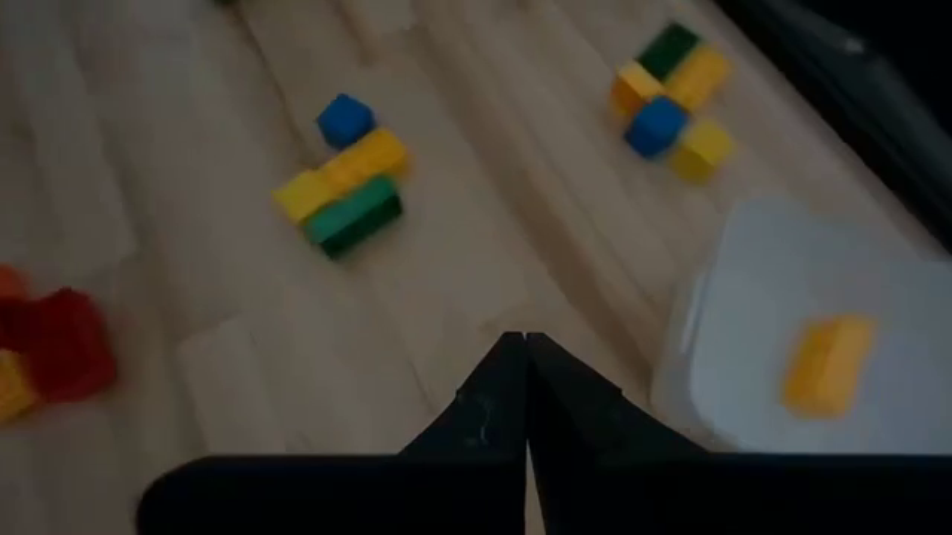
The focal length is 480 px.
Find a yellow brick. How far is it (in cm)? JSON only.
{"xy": [835, 348], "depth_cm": 28.9}
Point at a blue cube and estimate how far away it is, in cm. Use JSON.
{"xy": [345, 119], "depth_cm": 34.8}
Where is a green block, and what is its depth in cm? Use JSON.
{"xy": [348, 220], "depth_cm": 31.8}
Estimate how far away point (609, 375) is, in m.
0.32
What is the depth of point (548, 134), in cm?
38.4
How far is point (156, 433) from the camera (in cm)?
29.7
